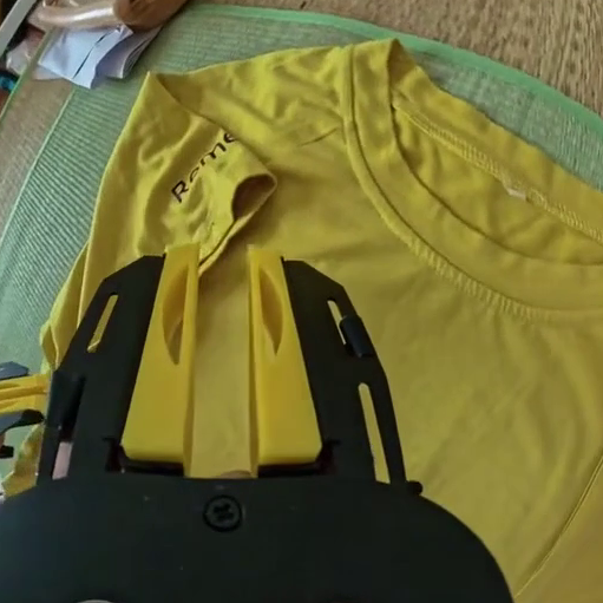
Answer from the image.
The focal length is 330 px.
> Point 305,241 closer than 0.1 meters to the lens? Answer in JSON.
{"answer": false}
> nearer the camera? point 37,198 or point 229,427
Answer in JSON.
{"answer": "point 229,427"}
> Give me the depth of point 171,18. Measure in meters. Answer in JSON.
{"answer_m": 0.284}
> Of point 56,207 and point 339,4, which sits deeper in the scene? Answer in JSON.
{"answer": "point 56,207"}
